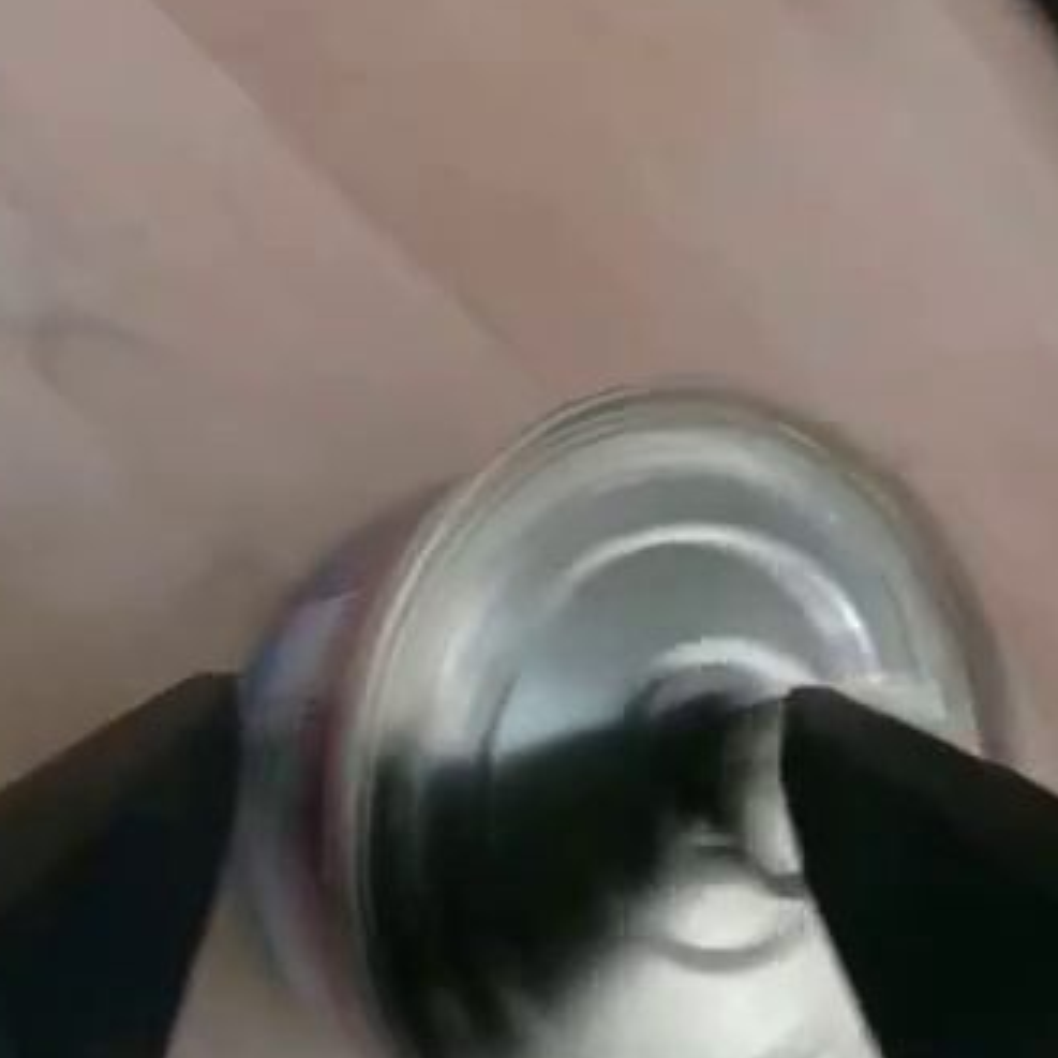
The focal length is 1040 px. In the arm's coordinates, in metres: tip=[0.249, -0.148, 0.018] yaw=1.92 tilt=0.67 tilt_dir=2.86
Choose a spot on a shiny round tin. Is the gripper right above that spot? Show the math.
Shiny round tin: pixel (676, 696)
Spot straight below the gripper: (525, 718)
Offset right in the image ≈ 0.013 m
Offset up in the image ≈ 0.003 m
Image right, in the arm's axes = (cos(yaw), sin(yaw)) = (cos(1.92), sin(1.92)) = (-0.342, 0.940)
Image up, in the arm's axes = (-sin(yaw), cos(yaw)) = (-0.940, -0.342)
Move = offset right × image right + offset up × image up = 0.013 × (-0.342, 0.940) + 0.003 × (-0.940, -0.342) = (-0.007, 0.011) m
Target = tip + move = (0.249, -0.148) + (-0.007, 0.011) = (0.242, -0.137) m
Length of the move = √((-0.007)² + 0.011²) = 0.013 m
Lined up (within 0.02 m)? 0.013 < 0.02, so yes
